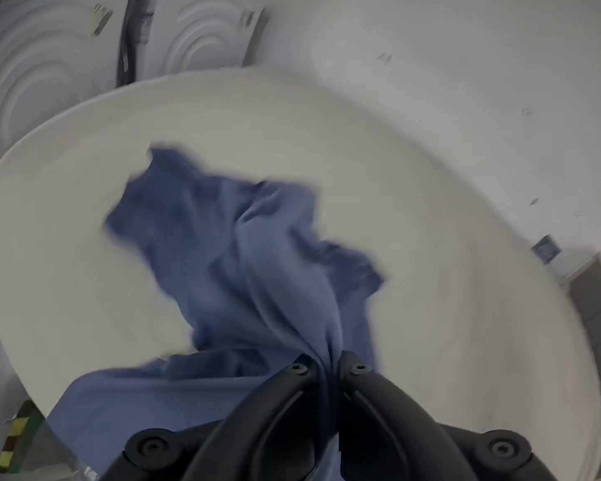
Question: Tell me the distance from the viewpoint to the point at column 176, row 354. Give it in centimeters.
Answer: 15.9 centimeters.

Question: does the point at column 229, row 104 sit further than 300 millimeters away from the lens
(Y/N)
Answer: Y.

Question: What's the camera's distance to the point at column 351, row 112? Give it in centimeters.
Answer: 78.0 centimeters.

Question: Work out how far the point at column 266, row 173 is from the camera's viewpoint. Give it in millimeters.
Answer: 348 millimeters.

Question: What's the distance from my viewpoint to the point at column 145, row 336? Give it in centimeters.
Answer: 16.2 centimeters.

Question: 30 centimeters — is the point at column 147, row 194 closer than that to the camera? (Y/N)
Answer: Y.

